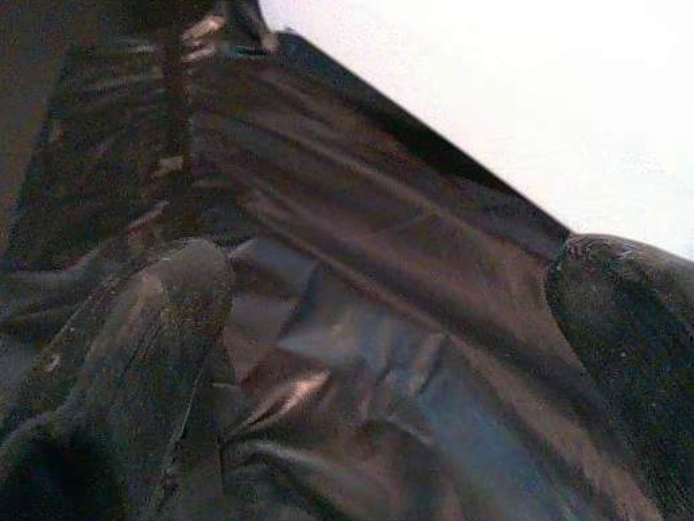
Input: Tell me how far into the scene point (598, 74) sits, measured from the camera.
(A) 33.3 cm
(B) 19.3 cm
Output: B
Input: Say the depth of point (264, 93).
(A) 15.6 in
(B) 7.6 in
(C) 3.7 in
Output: A
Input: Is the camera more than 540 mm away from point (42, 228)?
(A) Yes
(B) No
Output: B
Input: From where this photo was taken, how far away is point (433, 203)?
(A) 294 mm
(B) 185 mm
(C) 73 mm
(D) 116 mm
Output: A
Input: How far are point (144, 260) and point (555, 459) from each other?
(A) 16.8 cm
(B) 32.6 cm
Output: A
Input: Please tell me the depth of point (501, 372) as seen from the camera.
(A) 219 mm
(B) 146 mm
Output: A
